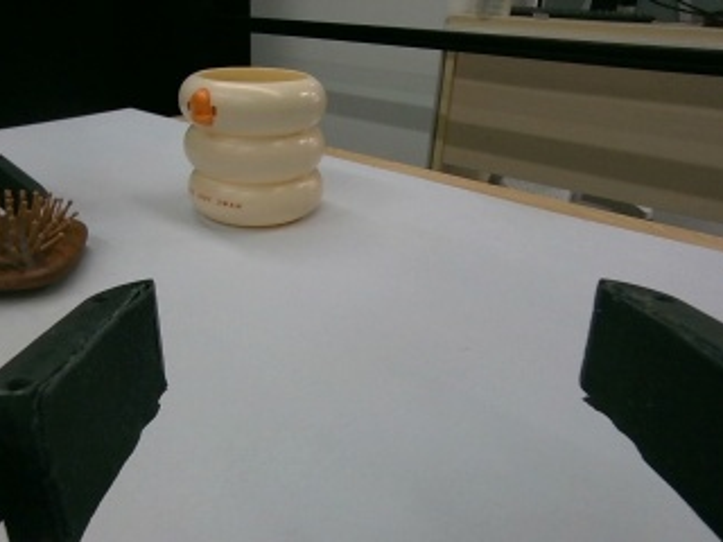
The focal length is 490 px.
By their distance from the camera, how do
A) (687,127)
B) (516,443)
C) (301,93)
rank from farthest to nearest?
(687,127), (301,93), (516,443)

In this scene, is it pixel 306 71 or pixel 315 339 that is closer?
pixel 315 339

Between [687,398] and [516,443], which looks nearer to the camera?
[687,398]

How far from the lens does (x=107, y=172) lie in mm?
433

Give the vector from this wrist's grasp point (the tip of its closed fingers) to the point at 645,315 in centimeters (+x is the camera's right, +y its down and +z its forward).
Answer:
(4.6, 0.1, -2.8)

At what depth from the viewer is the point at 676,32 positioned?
1.14 meters

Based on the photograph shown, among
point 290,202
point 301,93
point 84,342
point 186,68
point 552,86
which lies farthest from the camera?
point 186,68

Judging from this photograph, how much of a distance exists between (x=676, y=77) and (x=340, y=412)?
1.33 m

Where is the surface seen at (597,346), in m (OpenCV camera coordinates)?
(0.045, 0.014, 0.096)

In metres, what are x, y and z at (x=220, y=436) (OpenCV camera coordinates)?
(-0.054, 0.063, 0.183)

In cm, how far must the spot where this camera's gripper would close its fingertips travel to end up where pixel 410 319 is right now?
15.3

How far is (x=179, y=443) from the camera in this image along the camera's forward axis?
17.8 centimetres

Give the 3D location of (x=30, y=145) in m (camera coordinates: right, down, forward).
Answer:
(-0.352, -0.134, 0.496)

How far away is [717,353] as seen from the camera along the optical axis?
0.238 ft

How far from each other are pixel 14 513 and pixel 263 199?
0.29m

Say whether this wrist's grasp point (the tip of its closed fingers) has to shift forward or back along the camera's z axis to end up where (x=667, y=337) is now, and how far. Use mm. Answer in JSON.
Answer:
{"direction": "back", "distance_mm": 32}

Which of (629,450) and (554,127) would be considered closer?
(629,450)

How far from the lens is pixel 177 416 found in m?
0.19

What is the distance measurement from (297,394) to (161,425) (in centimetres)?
5.5

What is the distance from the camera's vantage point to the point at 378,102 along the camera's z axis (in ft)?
5.09

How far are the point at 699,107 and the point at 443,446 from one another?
1328 millimetres

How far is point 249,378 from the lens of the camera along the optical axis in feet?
0.70

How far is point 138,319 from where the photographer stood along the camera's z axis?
8.2 centimetres

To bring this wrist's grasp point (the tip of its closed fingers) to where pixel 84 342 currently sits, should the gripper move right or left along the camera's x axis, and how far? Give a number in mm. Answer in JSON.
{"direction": "left", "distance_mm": 41}

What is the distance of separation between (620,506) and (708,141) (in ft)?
4.34

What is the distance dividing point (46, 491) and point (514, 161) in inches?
59.70

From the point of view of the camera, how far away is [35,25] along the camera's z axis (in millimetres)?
1228
